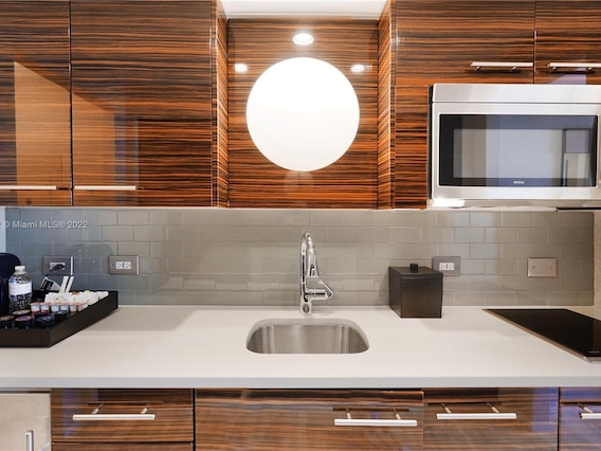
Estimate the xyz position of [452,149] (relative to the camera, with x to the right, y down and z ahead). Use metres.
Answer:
(0.51, -0.25, 1.29)

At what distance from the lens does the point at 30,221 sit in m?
1.72

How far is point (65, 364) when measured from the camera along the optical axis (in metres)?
1.08

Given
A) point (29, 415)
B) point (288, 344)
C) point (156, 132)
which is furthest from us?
point (288, 344)

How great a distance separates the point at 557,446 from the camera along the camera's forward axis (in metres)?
1.09

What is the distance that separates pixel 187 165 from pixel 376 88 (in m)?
0.84

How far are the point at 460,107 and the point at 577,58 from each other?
49 cm

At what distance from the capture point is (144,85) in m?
1.35

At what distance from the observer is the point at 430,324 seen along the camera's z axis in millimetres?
1506

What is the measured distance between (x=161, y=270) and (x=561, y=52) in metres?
1.80

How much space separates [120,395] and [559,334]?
144cm

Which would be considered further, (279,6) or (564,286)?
(564,286)

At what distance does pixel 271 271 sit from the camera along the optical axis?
1.75 metres

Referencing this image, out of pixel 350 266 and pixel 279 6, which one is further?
pixel 350 266

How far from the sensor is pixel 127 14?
1344 mm

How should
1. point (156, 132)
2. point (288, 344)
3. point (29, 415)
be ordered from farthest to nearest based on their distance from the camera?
1. point (288, 344)
2. point (156, 132)
3. point (29, 415)

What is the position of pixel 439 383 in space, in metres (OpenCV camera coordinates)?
(0.38, 0.43, 1.05)

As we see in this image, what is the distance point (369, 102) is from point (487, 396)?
3.76ft

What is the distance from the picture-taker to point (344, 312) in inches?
66.2

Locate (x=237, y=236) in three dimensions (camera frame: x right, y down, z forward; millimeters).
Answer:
(-289, 51, 1746)

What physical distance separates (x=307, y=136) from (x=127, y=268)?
101cm

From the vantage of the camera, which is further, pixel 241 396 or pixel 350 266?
pixel 350 266

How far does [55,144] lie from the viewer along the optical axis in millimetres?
1335
